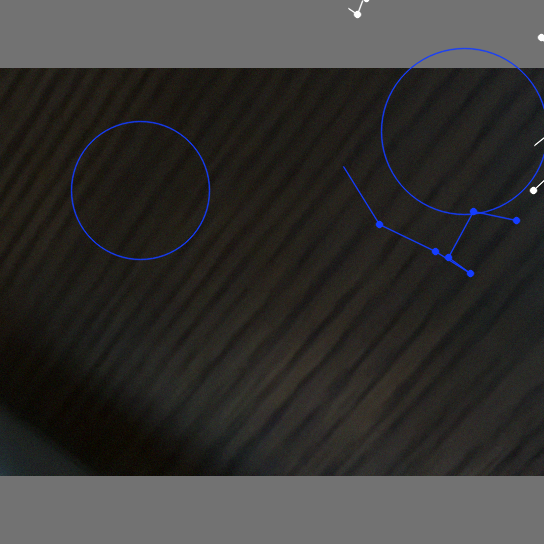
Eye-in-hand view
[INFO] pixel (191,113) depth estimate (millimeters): 107
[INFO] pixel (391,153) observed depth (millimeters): 111
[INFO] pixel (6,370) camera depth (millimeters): 111
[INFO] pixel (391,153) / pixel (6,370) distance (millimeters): 61
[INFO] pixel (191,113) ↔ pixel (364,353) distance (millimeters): 41
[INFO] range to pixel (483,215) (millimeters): 114
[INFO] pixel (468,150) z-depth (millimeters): 112
